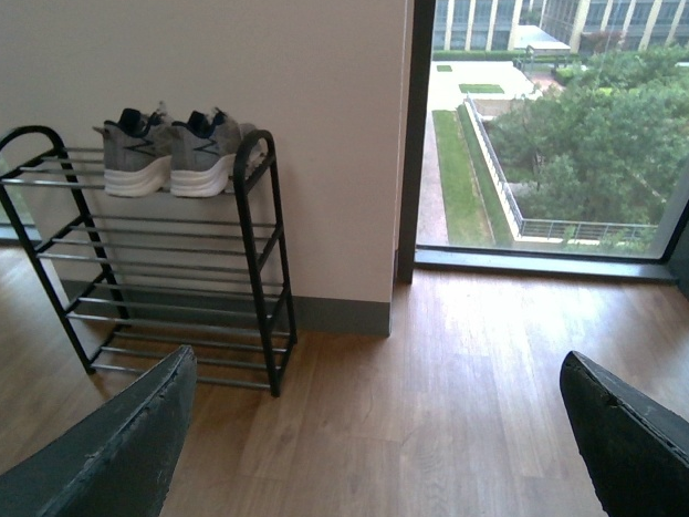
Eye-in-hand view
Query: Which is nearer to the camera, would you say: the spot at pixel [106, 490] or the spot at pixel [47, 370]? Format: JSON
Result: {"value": "spot at pixel [106, 490]"}
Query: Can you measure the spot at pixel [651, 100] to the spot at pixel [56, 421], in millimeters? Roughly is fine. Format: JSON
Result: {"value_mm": 1599}
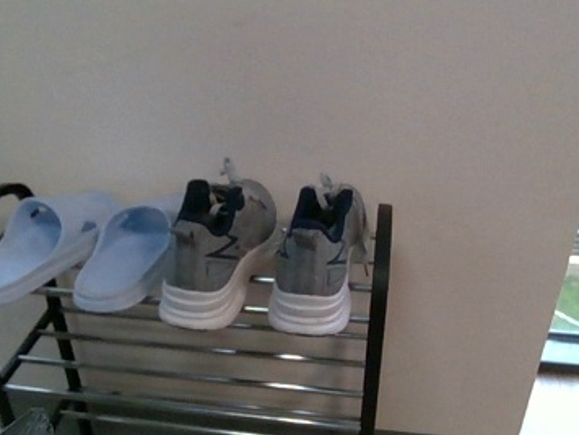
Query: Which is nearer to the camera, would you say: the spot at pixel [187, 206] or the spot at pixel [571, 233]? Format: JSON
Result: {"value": "spot at pixel [187, 206]"}
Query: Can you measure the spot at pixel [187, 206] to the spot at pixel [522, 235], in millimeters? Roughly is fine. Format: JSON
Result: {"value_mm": 375}
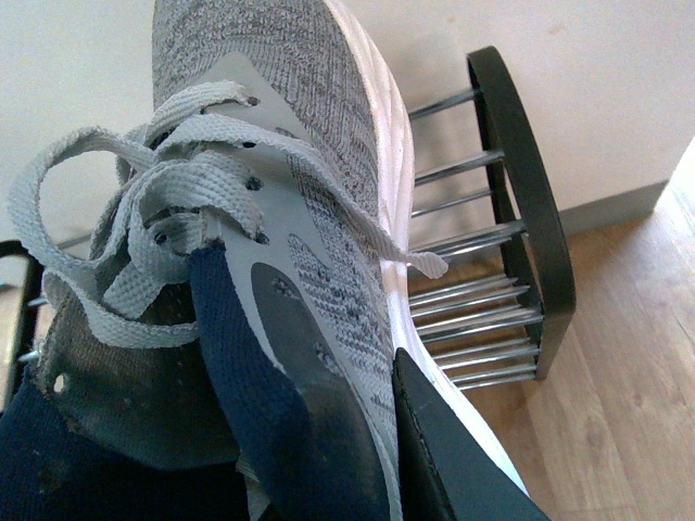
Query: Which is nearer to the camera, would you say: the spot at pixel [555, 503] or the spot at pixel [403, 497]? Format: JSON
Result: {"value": "spot at pixel [403, 497]"}
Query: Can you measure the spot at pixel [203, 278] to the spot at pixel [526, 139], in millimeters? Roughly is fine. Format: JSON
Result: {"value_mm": 226}
